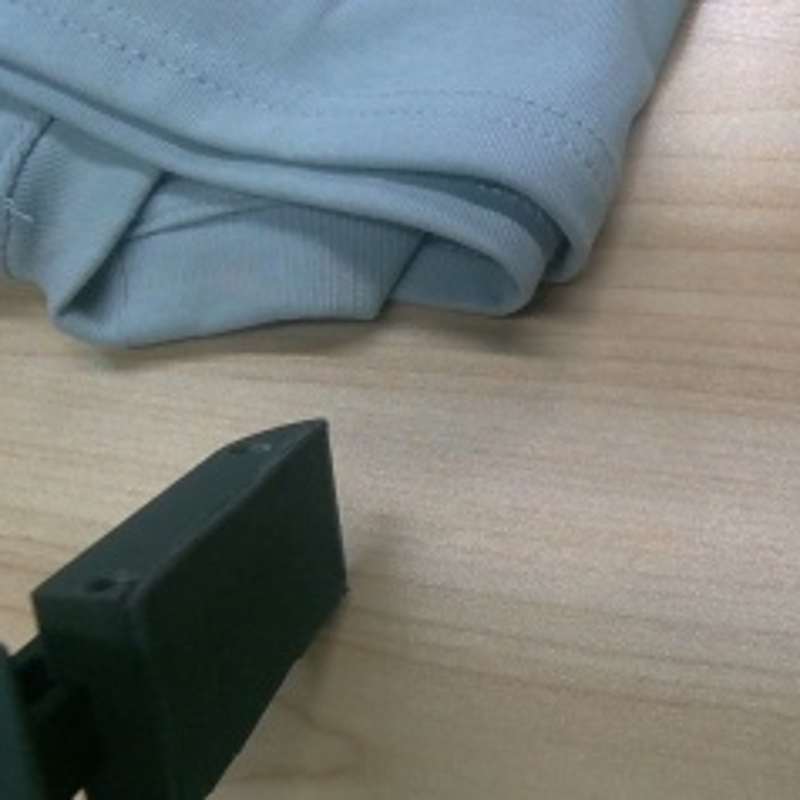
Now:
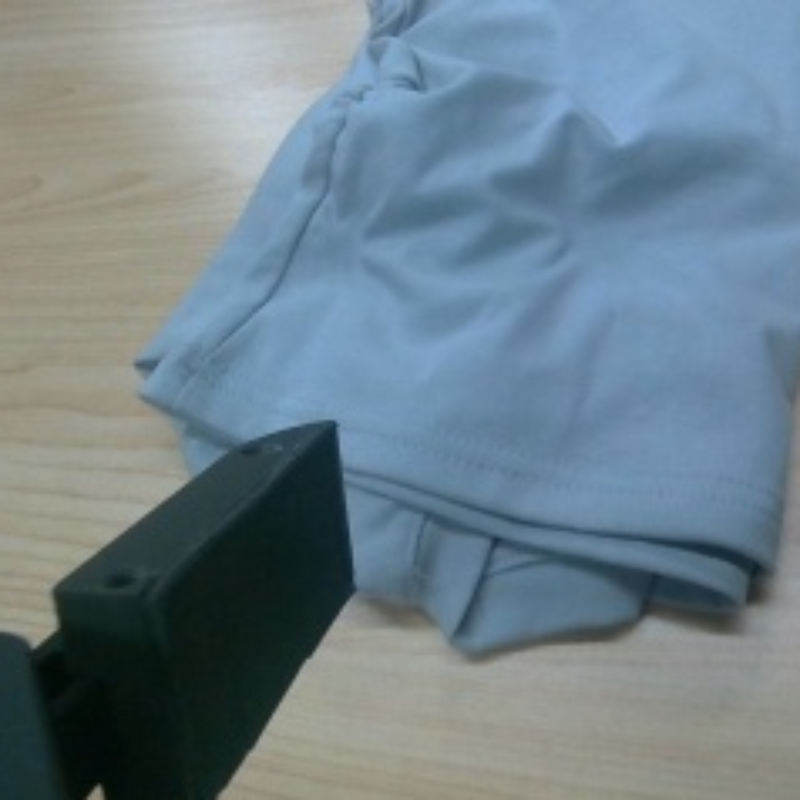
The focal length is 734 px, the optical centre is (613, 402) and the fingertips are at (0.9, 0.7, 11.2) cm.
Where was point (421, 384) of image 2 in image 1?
out of view
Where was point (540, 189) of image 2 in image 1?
out of view
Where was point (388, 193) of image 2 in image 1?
out of view
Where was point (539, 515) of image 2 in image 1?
[226, 136]
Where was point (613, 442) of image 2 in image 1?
[368, 62]
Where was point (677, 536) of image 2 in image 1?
[434, 163]
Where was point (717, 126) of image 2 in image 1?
out of view
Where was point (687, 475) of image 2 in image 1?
[467, 94]
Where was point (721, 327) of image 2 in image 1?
out of view
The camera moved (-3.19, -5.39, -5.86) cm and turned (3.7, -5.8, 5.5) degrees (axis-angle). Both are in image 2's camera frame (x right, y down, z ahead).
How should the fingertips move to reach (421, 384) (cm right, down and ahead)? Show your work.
In image 1: out of view, so can't triangulate
Depth by eye ≈ 18.9 cm
Right of the camera = (x - centre x) × depth / focal length = (421 - 613) × 18.9 / 734 = -4.9 cm
Down from the camera = (y - centre y) × depth / focal length = (384 - 402) × 18.9 / 734 = -0.5 cm
Offset = (right, down, depth) - fingertips = (-4.9, -0.5, 18.9) - (0.9, 0.7, 11.2) = (-5.8, -1.2, 7.7) cm
Between the fingers? no
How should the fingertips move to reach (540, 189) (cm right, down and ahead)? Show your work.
In image 1: out of view, so can't triangulate
Depth by eye ≈ 22.1 cm
Right of the camera = (x - centre x) × depth / focal length = (540 - 613) × 22.1 / 734 = -2.2 cm
Down from the camera = (y - centre y) × depth / focal length = (189 - 402) × 22.1 / 734 = -6.4 cm
Offset = (right, down, depth) - fingertips = (-2.2, -6.4, 22.1) - (0.9, 0.7, 11.2) = (-3.1, -7.1, 10.9) cm
Between the fingers? no
